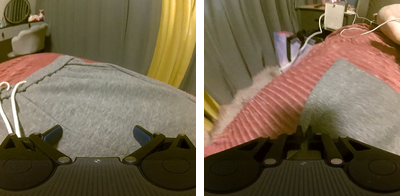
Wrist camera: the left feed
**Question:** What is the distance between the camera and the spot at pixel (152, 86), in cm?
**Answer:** 22.3

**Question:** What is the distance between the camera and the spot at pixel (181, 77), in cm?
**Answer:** 80.2

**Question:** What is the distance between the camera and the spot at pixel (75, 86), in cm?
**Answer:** 19.8

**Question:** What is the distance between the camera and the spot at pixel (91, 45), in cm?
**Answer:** 107.6

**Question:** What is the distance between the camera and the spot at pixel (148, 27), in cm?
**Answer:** 75.7

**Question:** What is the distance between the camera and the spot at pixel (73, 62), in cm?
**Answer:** 27.0

